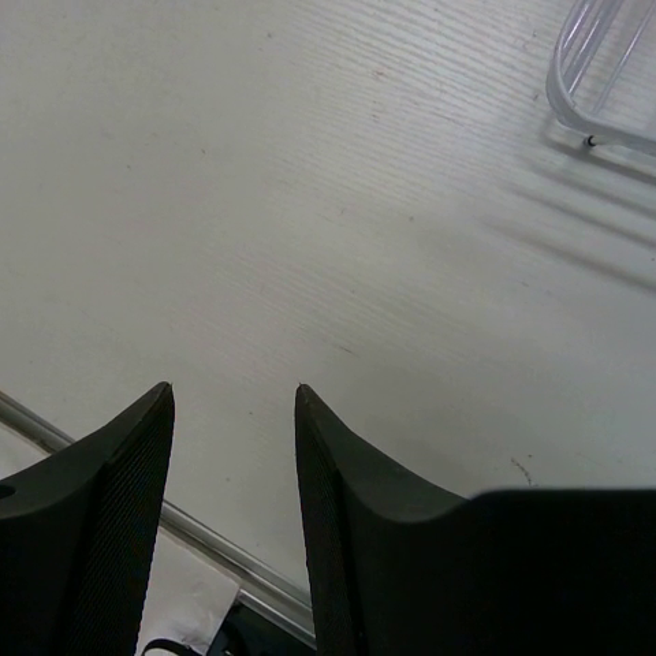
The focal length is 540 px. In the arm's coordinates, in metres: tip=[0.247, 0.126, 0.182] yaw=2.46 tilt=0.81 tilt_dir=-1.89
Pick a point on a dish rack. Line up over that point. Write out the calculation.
Dish rack: pixel (619, 88)
Spot straight below the gripper: (351, 325)
Error right in the image ~ 0.122 m
Error up in the image ~ 0.117 m
Image right, in the arm's axes = (cos(yaw), sin(yaw)) = (cos(2.46), sin(2.46)) = (-0.777, 0.630)
Image up, in the arm's axes = (-sin(yaw), cos(yaw)) = (-0.630, -0.777)
Move = error right * image right + error up * image up = 0.122 * (-0.777, 0.630) + 0.117 * (-0.630, -0.777) = (-0.169, -0.014) m
Target = tip + move = (0.247, 0.126) + (-0.169, -0.014) = (0.078, 0.112) m
Distance to move = sqrt((-0.169)**2 + (-0.014)**2) = 0.170 m
Lined up before moving (within 0.02 m)? 0.170 >= 0.02, so no
